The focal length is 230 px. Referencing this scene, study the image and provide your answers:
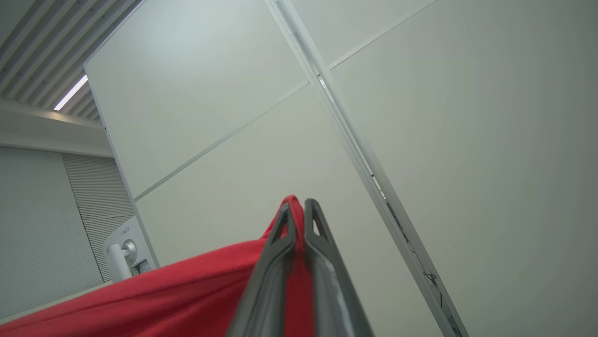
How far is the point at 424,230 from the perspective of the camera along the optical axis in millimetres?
693

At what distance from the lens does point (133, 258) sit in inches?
47.61

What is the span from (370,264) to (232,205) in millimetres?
533

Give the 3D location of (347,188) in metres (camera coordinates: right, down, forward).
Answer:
(0.156, 0.001, 0.756)

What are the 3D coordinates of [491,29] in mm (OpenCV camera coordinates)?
(530, -439, 611)

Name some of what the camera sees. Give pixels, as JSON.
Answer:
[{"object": "red hem", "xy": [210, 285]}]

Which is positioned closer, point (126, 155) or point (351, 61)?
point (351, 61)

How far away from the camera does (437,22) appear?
65.3cm

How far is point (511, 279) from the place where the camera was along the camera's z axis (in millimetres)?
626

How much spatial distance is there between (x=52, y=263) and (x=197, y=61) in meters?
2.556

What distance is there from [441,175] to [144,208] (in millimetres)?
1159

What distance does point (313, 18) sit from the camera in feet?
2.481

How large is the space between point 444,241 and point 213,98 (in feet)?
3.055

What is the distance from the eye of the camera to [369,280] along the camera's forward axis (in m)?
0.741

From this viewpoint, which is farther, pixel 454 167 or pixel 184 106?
pixel 184 106

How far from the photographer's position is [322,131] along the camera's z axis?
0.771m

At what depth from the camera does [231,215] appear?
88.2 centimetres

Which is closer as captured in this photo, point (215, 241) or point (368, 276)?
point (368, 276)
